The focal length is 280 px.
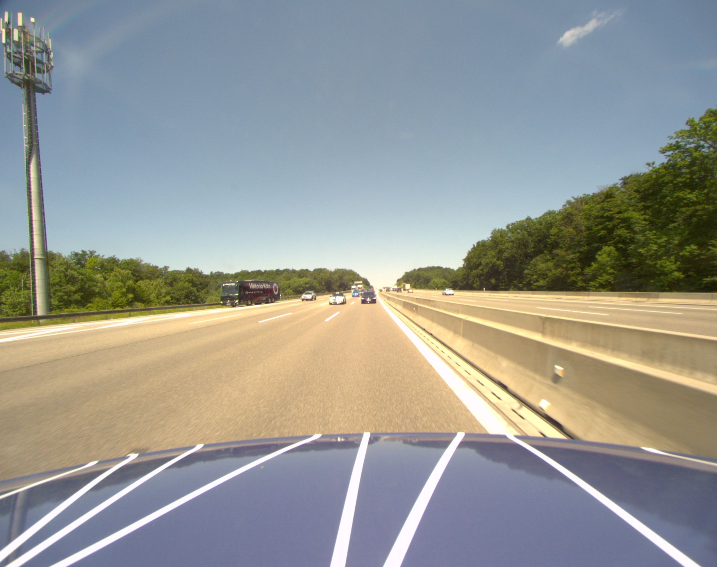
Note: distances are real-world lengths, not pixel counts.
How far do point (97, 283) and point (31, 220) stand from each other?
54.2 ft

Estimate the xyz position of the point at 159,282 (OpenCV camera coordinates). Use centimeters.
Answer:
(-5093, -11, 7332)

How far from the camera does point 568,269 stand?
187ft

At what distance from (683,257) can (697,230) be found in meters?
10.6

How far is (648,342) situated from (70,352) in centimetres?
1692

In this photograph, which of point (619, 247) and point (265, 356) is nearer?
point (265, 356)

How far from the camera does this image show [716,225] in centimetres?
3898

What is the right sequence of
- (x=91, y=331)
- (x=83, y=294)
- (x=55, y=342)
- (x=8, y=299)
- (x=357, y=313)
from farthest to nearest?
(x=83, y=294)
(x=8, y=299)
(x=357, y=313)
(x=91, y=331)
(x=55, y=342)

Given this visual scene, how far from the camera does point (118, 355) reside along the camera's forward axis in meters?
8.02

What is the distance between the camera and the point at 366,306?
26.6m

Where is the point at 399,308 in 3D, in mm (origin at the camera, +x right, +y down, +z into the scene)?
(2970, 1814, 19769)

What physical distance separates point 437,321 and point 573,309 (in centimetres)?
1586

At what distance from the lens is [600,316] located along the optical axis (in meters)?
14.2

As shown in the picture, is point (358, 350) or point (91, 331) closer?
point (358, 350)

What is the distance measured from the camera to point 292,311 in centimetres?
2403

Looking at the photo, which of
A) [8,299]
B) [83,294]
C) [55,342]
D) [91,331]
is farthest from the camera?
[83,294]

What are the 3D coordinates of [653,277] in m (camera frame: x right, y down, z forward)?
(47.62, -0.95, 43.31)

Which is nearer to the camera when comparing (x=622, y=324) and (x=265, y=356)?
(x=265, y=356)

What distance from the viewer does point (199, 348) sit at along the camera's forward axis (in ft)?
28.7

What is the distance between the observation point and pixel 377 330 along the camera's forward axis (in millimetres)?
11060

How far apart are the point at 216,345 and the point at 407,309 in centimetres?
1015

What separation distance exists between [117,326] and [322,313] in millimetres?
11615

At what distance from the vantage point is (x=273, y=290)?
148ft
